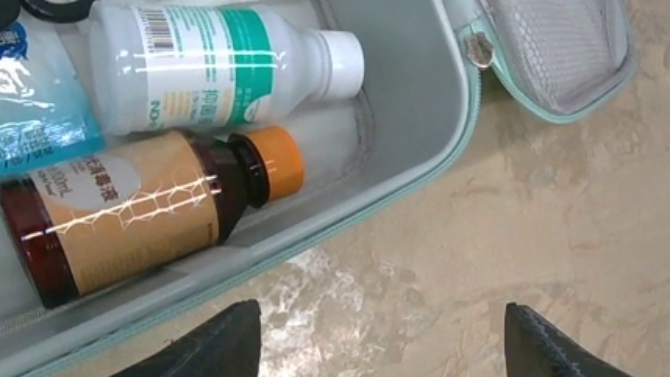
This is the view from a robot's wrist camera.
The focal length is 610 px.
Let's figure out how wide the white bottle is. Answer in cm.
~4.2 cm
Give an estimate of the overall length of the white bottle. Answer in cm.
~10.0 cm
Work out how far the white bottle is from the camera's viewpoint. Answer in cm.
~20.2 cm
